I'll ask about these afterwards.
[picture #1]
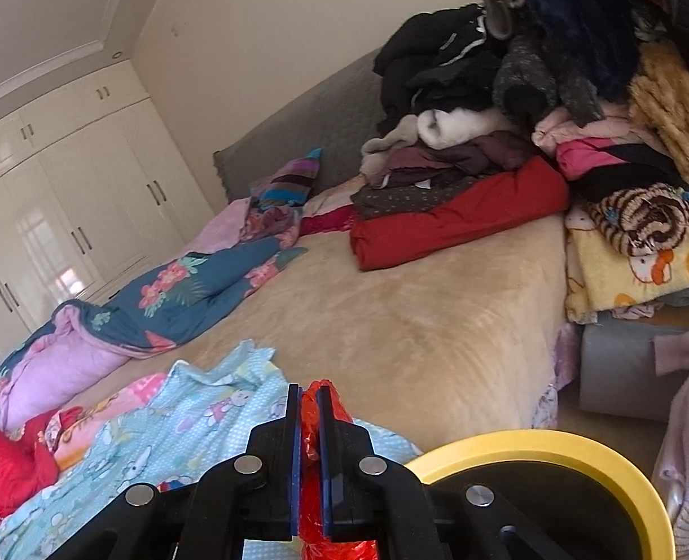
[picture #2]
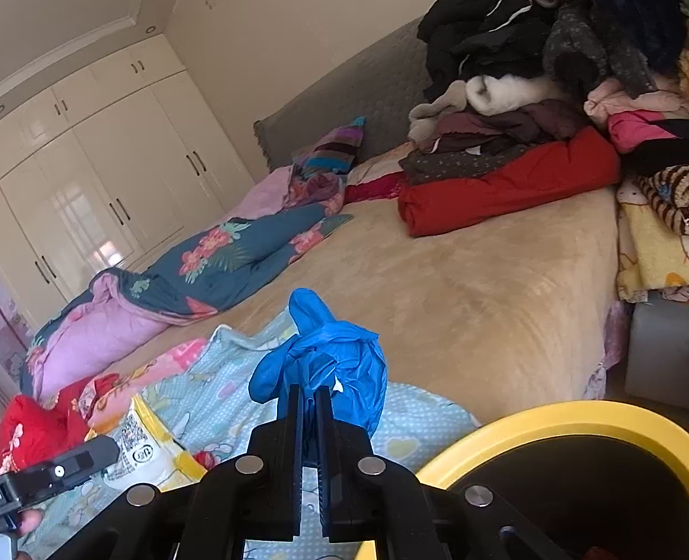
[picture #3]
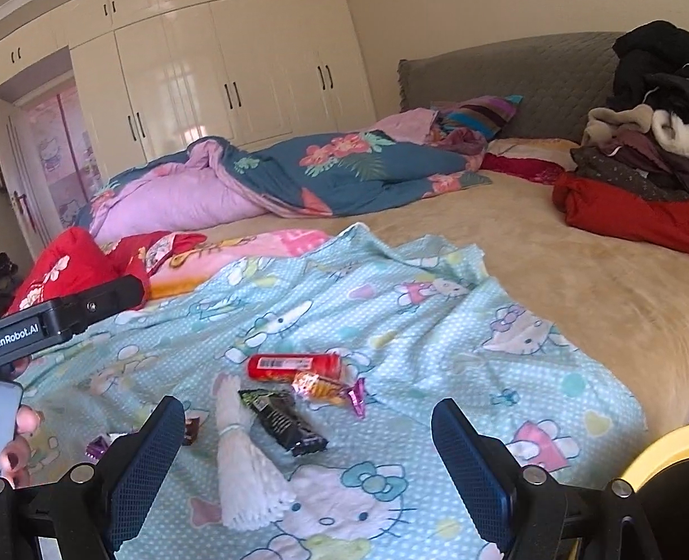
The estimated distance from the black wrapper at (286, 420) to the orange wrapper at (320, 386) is 6.5 cm.
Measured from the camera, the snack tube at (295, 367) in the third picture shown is 32.3 cm away.
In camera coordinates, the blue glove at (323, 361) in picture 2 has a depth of 13.2 cm.
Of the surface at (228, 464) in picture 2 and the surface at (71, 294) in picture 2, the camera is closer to the surface at (228, 464) in picture 2.
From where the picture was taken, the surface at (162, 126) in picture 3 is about 227.3 cm away.
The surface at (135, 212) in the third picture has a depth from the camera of 106.6 cm.
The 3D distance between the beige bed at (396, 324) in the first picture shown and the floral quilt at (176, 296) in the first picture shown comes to 74.2 cm.
